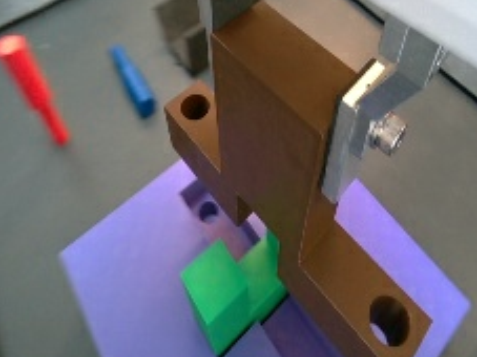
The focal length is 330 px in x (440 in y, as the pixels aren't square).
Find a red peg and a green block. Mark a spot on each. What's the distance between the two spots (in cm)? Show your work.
Red peg: at (15, 51), depth: about 29.9 cm
Green block: at (217, 288), depth: about 19.4 cm
Offset across the image: about 24.3 cm
Depth offset = 29.9 - 19.4 = 10.5 cm
Distance = sqrt(offset across the image^2 + depth offset^2) = sqrt(24.3^2 + 10.5^2) = 26.5 cm
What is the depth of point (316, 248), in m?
0.181
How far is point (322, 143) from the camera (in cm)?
12.1
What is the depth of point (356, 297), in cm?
16.8
